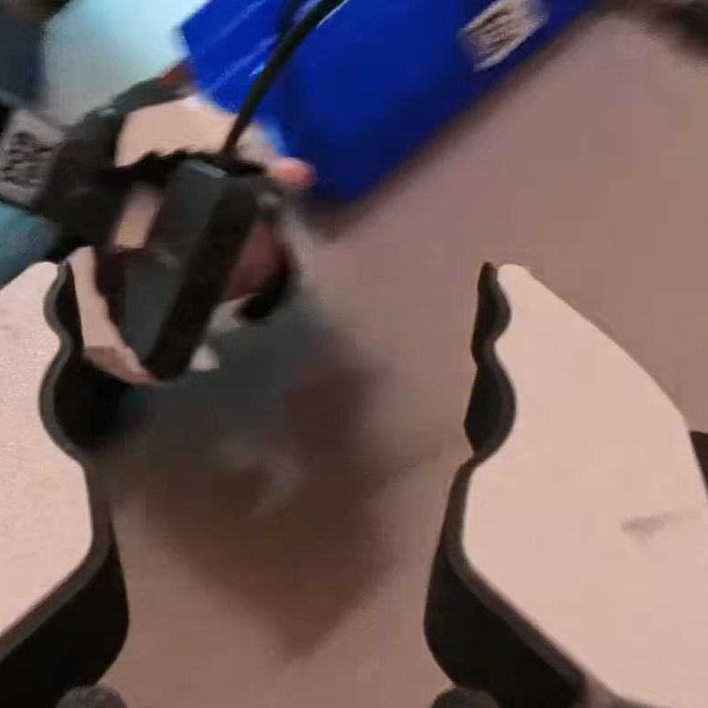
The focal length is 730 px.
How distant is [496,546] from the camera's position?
78mm

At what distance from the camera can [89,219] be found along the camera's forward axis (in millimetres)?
293

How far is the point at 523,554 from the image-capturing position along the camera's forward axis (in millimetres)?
77

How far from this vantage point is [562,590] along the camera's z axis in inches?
2.92

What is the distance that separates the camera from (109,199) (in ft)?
0.96

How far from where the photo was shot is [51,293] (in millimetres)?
109
